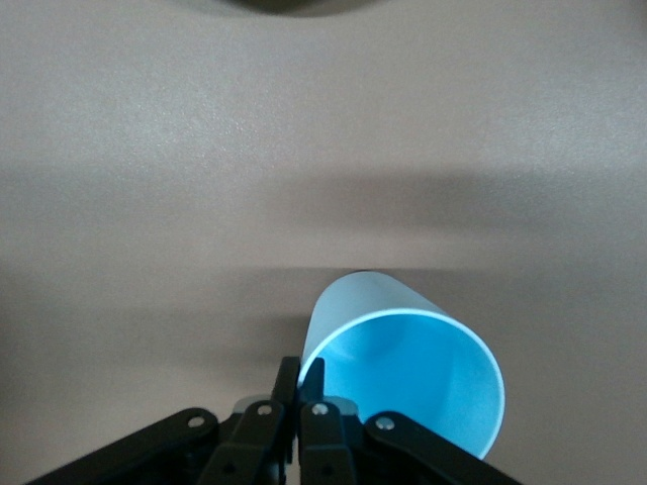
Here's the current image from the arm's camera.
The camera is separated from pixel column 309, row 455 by 90 millimeters.
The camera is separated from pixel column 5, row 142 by 202 millimeters.
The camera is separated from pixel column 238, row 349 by 226 millimeters.
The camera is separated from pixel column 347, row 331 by 226 millimeters.
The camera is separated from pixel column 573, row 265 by 213 millimeters.
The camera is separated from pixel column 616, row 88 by 194 millimeters.
